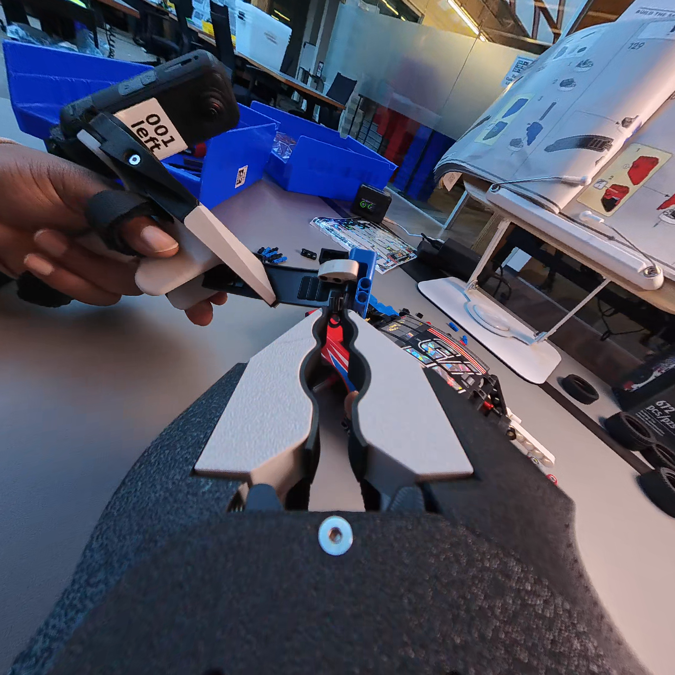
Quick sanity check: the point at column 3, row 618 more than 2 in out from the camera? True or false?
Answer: true
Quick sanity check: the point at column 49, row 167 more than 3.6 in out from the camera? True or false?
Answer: true
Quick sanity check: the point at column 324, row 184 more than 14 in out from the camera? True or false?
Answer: true
